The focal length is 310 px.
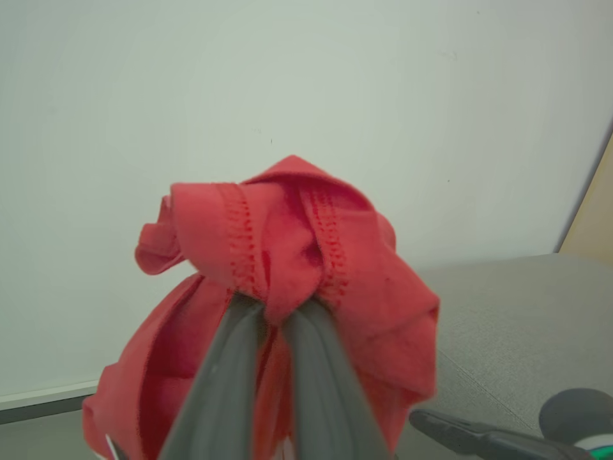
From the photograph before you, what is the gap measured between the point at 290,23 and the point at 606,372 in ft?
2.54

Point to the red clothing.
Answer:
[285, 217]

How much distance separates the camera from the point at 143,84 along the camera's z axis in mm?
457

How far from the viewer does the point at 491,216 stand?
104.2 cm

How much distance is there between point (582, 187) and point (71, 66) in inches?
66.63

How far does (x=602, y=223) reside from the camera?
1.15 m

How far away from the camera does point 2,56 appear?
358 millimetres

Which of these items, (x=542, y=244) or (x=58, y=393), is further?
(x=542, y=244)

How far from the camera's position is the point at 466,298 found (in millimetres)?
658

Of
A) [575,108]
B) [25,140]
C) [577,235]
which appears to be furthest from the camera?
[577,235]

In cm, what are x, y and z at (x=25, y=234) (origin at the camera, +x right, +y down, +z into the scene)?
(-44.9, 0.5, 43.4)

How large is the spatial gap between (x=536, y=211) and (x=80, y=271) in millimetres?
1416

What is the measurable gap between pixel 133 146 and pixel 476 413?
0.67 meters

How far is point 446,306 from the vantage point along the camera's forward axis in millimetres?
617

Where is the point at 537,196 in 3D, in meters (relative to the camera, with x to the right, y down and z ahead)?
(0.812, -0.117, 1.142)

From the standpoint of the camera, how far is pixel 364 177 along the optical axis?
73.7cm

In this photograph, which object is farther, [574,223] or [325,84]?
[574,223]

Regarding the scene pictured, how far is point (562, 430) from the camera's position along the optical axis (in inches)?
6.47
